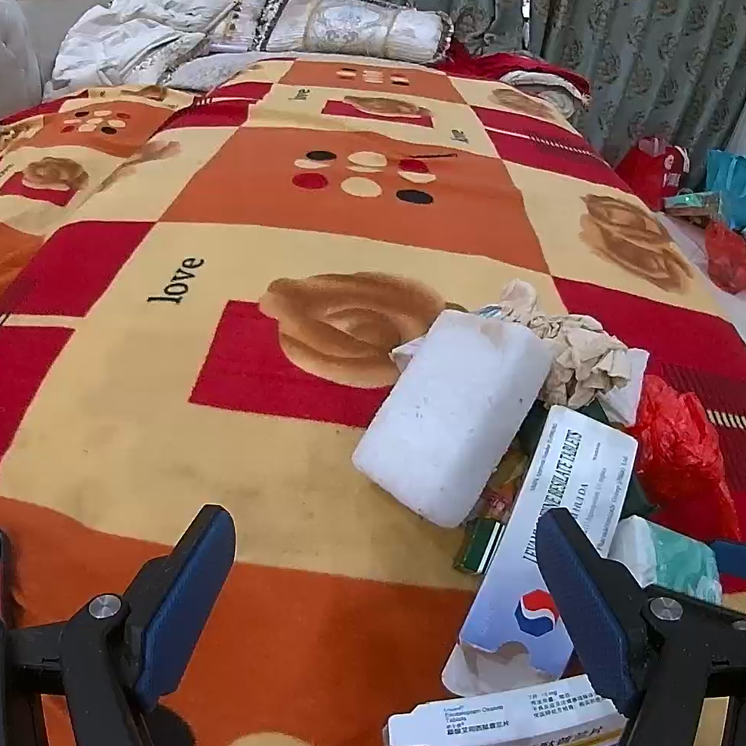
A ruler laid along the white foam block would read about 88 millimetres.
The Euclidean distance from the patterned blanket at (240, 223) to the small torn medicine box at (497, 744) measures 381 millimetres.
Measured across, the white foam block comes to 56 millimetres.
Of the patterned blanket and the white foam block, nearest the camera position is the white foam block.
